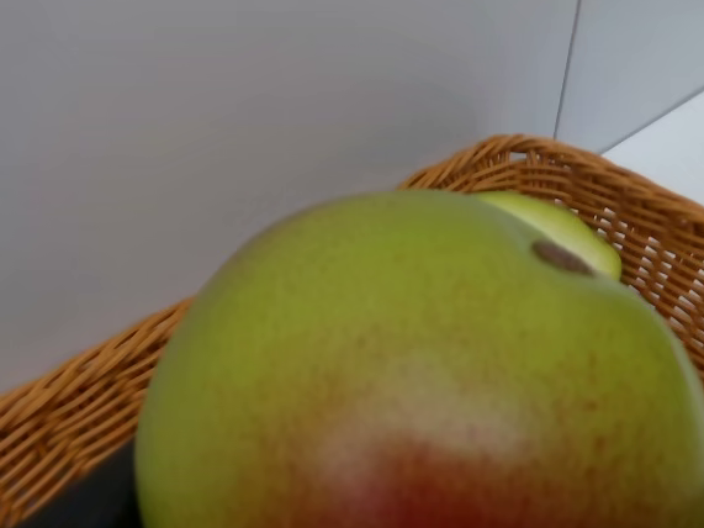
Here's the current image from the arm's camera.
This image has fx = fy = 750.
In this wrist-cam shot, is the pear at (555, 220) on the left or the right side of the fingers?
right
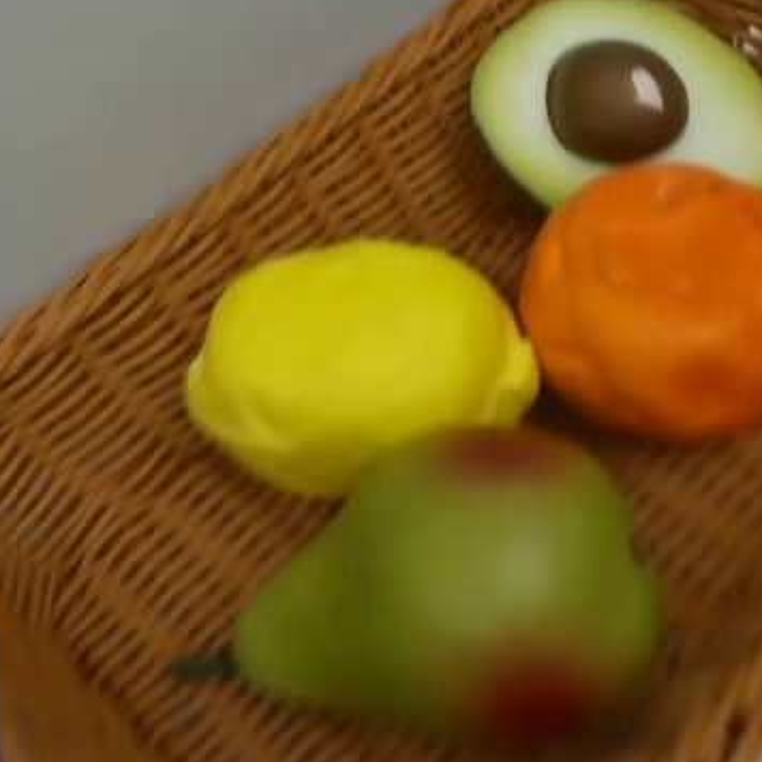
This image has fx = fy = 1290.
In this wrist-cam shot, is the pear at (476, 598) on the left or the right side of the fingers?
right
